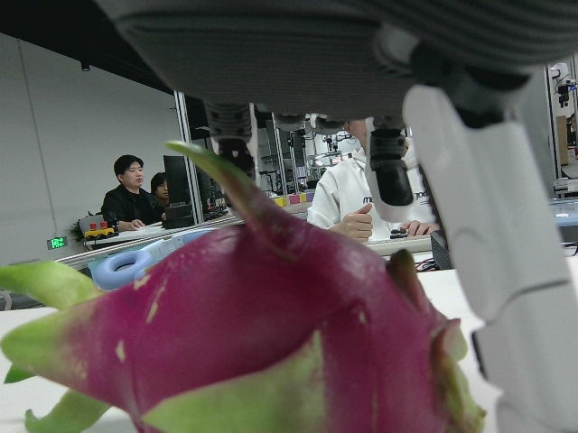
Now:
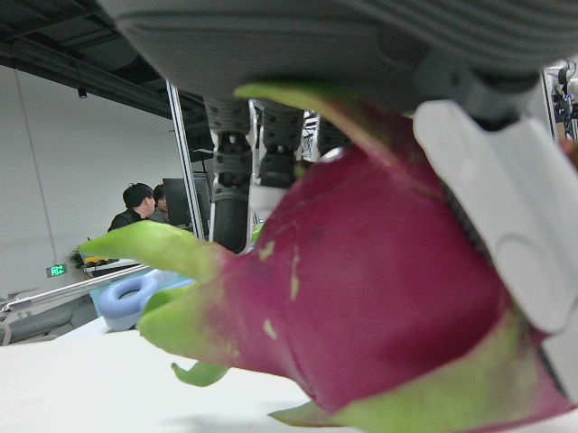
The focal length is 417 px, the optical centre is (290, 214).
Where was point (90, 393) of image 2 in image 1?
hidden
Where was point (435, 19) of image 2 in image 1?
on the gripper
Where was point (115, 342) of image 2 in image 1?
hidden
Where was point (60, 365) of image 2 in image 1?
hidden
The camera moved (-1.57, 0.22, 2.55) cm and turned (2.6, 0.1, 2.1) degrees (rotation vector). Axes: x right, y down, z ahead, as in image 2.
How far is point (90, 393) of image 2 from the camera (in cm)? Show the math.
In image 1: hidden, so can't triangulate
Estimated depth ≈ 30.4 cm
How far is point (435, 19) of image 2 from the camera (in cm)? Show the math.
In image 1: it moves with the camera, so can't triangulate
Estimated depth ≈ 6.1 cm
